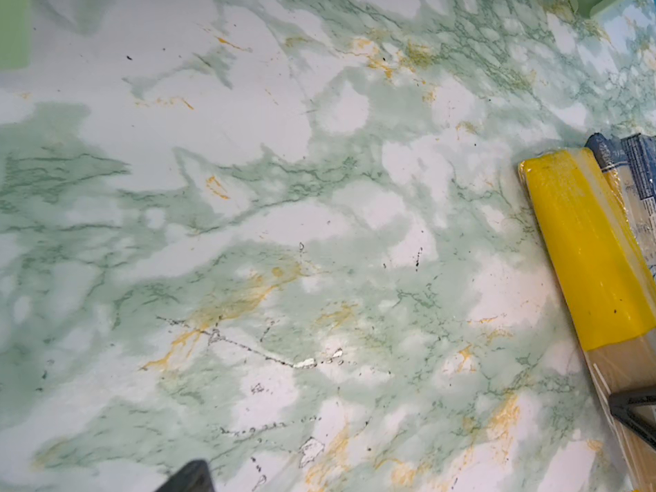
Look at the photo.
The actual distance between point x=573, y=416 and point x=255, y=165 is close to 27.7 cm.
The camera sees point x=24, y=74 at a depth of 20.2 cm.
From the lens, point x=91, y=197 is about 20.4 cm away.
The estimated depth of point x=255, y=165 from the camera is 24.0 cm.
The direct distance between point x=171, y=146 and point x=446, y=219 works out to 16.5 cm.
